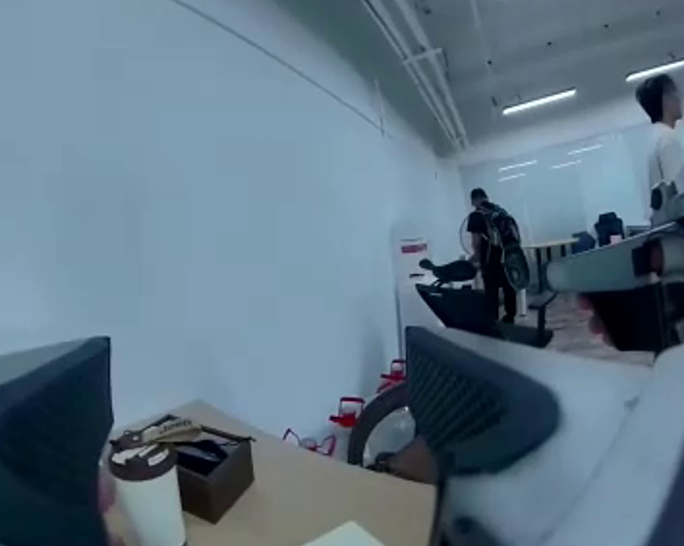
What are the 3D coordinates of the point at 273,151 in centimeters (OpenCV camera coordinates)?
(-27.9, -51.8, 114.9)

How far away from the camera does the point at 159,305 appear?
717 mm

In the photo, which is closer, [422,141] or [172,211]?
[172,211]

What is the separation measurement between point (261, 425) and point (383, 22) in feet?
8.511

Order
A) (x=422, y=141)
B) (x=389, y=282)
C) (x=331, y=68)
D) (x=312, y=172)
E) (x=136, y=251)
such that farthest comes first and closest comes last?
(x=422, y=141) > (x=389, y=282) > (x=331, y=68) > (x=312, y=172) > (x=136, y=251)

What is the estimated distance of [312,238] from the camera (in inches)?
54.92

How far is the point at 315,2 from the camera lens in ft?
5.259

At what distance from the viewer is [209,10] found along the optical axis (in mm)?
792

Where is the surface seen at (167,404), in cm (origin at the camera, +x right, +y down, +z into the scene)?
(-46.3, 40.2, 73.0)

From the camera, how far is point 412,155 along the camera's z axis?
3.319 m

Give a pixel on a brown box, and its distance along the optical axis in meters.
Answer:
[207,464], 0.433 meters

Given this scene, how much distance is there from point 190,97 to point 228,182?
334mm

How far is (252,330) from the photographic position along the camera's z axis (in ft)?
3.423

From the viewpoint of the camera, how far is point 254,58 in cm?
103.9

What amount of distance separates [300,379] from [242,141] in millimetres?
1043

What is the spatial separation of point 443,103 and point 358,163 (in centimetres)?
256.5

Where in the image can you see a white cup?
(145, 500)

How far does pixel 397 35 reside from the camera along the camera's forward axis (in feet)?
6.376

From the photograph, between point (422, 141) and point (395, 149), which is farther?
point (422, 141)
